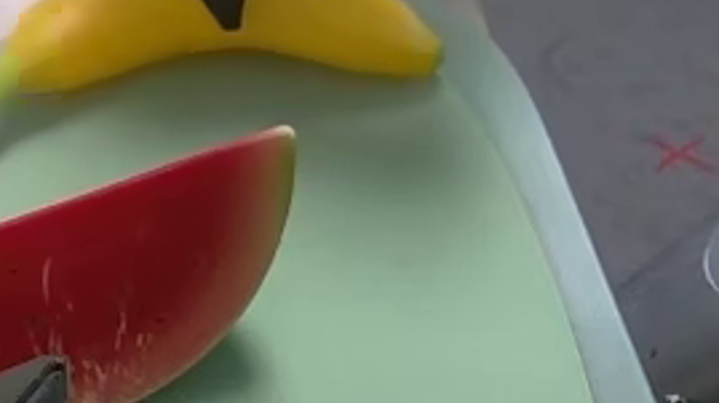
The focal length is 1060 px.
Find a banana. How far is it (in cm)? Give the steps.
Location: (110, 22)
Opposite edges: (11, 32), (411, 10)
Span in pixels = sqrt((411 - 11)^2 + (32 - 10)^2) = 401 px
True span ≈ 13.8 cm
Distance = focal length * true span / span in pixels = 1060 * 13.8 / 401 = 36.5 cm
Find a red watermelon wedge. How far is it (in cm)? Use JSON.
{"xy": [124, 276], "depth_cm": 24.9}
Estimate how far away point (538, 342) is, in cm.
28.9
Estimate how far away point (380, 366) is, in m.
0.290
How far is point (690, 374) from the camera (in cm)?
46.4
